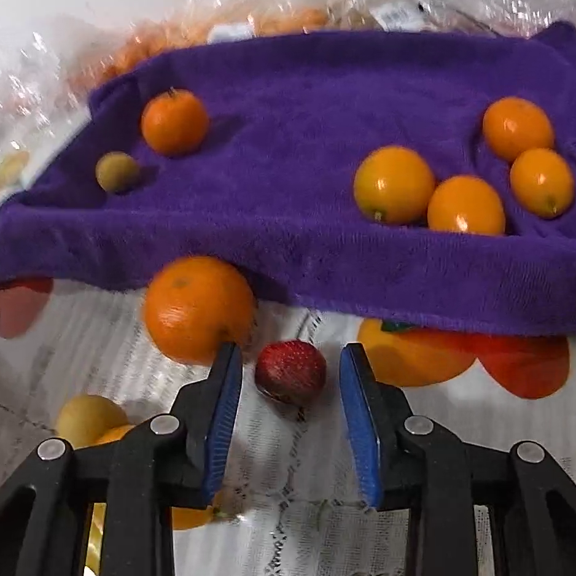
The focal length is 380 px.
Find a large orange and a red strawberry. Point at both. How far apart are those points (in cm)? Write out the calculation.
Large orange: pixel (199, 310), depth ≈ 12.1 cm
Red strawberry: pixel (289, 371), depth ≈ 11.4 cm
Difference in the image plane ≈ 3.5 cm
Depth difference = 12.1 - 11.4 = 0.7 cm
Distance = √(difference in the image plane² + depth difference²) = √(3.5² + 0.7²) = 3.6 cm
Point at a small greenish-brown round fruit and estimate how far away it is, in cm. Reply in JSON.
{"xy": [117, 171], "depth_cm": 20.4}
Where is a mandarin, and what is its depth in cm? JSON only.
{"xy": [175, 121], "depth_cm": 20.7}
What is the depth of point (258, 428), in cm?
12.1
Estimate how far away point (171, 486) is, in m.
0.064
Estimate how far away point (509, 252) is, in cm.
10.5
